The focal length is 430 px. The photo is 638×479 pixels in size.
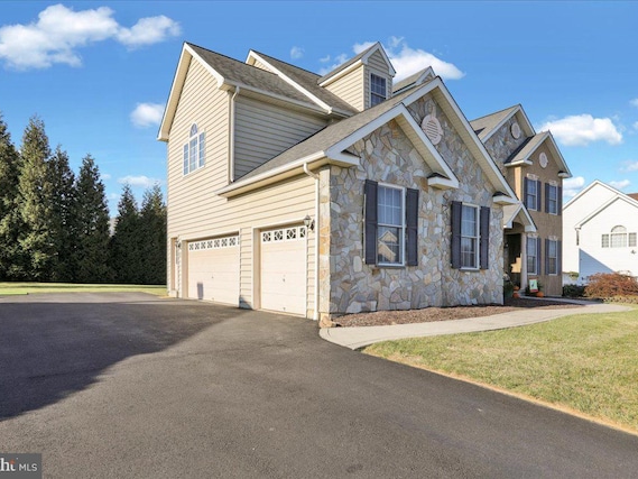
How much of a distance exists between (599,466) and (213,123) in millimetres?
13792

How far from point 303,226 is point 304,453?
24.6 feet

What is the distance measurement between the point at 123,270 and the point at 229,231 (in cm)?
1816

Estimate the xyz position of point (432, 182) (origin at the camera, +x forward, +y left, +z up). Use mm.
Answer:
(11798, -3113, 1574)

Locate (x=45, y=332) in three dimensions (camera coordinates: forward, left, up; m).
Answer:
(8.30, 5.23, -1.78)

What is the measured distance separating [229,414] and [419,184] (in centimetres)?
895

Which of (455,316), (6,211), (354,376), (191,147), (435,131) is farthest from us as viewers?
(6,211)

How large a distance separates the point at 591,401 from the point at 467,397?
1.33 meters

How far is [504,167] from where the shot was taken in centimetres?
2132

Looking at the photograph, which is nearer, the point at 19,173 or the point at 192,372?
the point at 192,372

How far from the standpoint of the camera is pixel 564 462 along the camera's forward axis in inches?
134

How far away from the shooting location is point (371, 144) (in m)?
10.6

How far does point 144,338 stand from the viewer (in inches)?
307

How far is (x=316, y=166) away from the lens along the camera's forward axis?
9.91 meters

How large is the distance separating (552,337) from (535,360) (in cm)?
200

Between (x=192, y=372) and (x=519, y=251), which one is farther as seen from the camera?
(x=519, y=251)

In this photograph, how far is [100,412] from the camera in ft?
13.8

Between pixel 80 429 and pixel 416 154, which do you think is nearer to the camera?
pixel 80 429

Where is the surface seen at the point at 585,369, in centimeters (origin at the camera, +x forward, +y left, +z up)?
(579, -361, -176)

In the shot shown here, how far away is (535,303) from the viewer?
15.1m

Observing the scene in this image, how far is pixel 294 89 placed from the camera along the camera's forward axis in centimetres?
1573

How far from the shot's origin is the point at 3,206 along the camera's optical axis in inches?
1046

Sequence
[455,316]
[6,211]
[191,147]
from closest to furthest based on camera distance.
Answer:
[455,316]
[191,147]
[6,211]
